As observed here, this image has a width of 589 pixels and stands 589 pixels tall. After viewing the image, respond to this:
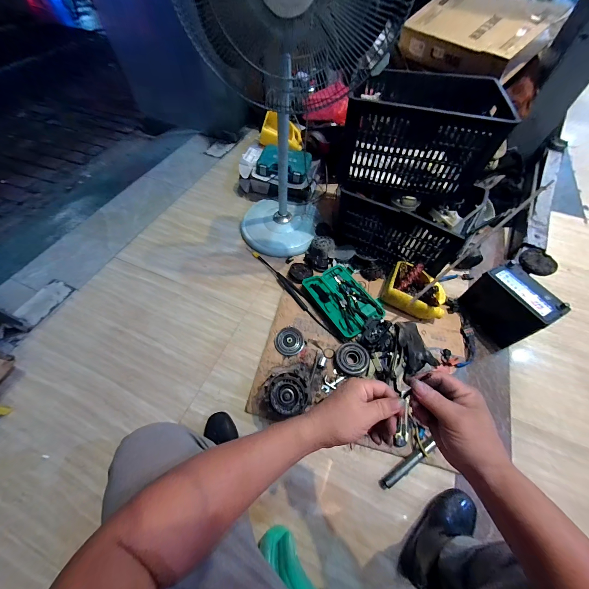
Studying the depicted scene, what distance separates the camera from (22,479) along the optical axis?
0.701m

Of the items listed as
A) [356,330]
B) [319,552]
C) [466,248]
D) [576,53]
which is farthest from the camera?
[576,53]

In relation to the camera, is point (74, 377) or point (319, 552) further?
point (74, 377)

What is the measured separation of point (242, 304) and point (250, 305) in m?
0.034

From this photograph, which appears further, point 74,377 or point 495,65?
point 495,65

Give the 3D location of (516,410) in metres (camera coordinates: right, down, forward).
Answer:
(0.745, 0.389, 0.860)

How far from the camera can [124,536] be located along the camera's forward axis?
0.737 feet

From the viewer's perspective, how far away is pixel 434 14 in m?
1.272

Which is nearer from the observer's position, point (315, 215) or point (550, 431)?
point (550, 431)

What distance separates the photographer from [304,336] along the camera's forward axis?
0.940m

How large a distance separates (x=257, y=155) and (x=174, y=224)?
548 millimetres

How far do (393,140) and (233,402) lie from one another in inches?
39.04

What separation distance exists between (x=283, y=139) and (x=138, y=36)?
1761 millimetres

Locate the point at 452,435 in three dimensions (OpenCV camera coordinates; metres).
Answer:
(0.179, 0.161, 0.291)

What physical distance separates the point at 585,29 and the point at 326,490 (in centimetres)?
194.1

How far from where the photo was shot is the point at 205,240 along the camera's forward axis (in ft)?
4.021

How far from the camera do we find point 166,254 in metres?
1.180

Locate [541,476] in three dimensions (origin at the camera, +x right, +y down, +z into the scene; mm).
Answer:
(753, 553, 781)

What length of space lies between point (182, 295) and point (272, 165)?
753 millimetres

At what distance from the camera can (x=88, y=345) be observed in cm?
92.4

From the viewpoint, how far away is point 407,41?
1351mm

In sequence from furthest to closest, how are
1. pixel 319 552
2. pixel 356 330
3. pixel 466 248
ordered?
pixel 356 330 > pixel 466 248 > pixel 319 552

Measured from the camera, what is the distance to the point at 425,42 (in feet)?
4.274
